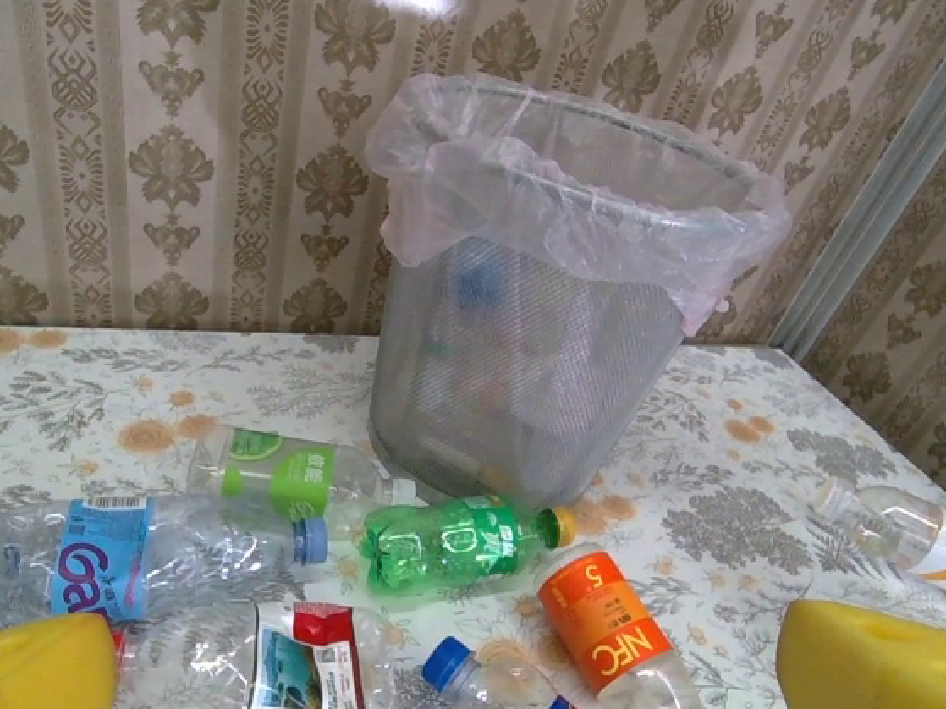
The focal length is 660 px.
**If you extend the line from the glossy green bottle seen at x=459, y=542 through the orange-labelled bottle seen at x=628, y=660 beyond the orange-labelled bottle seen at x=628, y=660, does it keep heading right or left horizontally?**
Right

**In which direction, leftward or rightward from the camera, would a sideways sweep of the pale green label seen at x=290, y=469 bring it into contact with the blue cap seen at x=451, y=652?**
Rightward

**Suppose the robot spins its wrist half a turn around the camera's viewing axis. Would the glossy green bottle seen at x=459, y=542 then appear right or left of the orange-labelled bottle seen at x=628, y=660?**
Right

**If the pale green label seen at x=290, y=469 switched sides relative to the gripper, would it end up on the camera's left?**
No

